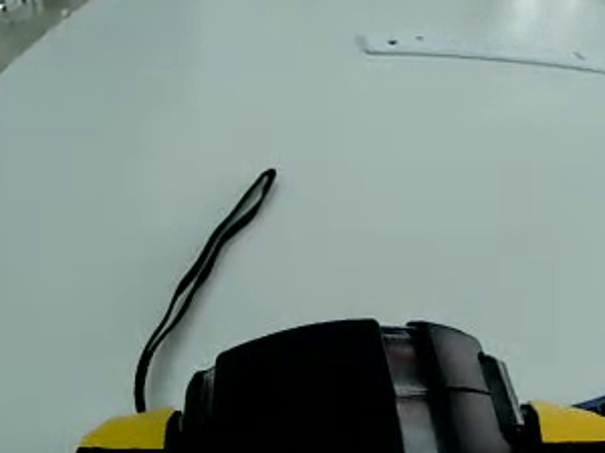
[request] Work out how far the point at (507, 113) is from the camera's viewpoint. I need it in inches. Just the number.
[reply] 11.4
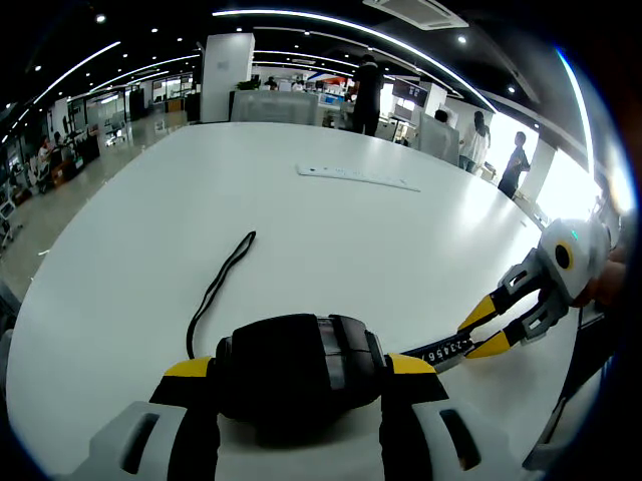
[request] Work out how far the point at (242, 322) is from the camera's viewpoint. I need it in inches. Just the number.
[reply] 6.3
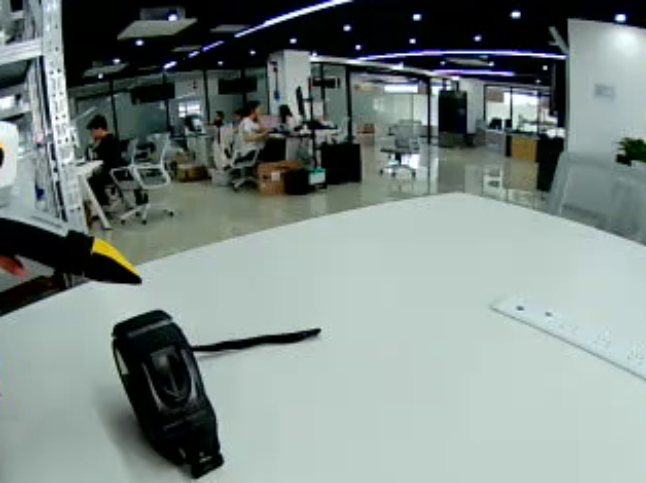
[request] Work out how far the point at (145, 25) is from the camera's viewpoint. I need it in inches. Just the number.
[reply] 187.3
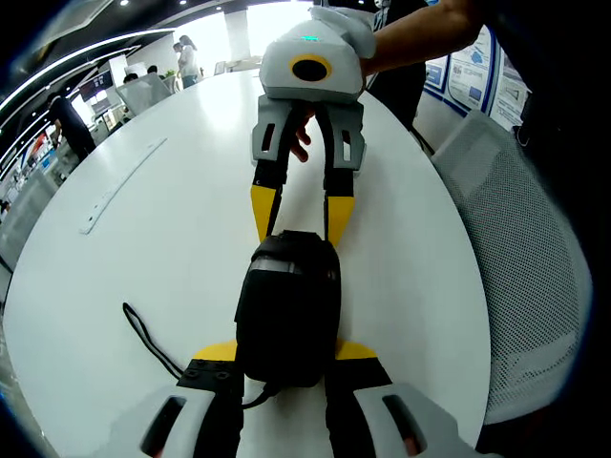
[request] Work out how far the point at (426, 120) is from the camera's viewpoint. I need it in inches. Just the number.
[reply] 62.4
